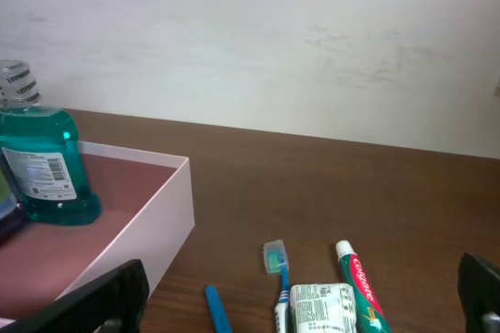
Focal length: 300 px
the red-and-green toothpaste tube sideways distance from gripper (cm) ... right 7
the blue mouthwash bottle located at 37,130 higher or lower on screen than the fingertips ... higher
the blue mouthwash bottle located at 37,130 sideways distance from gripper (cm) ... left 24
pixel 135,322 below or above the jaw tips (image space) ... below
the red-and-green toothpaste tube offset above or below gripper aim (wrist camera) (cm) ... down 15
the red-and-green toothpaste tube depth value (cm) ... 25
